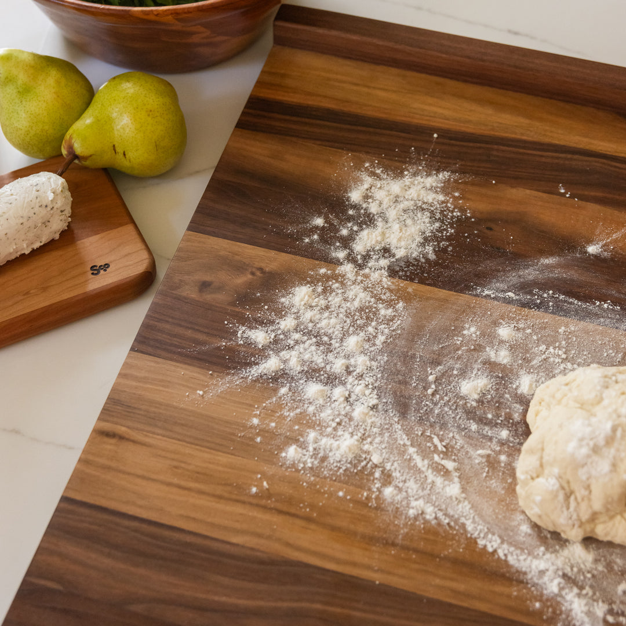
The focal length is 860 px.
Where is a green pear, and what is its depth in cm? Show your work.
Position in the image: (130, 127)
Edge pixels: (63, 150), (181, 110)
Size in the image = √((181 - 63)² + (150 - 110)²) = 125 px
Physical size ≈ 8.7 cm
Distance = focal length × physical size / size in the image = 860 × 8.7 / 125 = 59.9 cm
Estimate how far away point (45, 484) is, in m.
0.544
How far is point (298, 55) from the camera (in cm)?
67.2
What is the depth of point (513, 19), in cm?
71.1
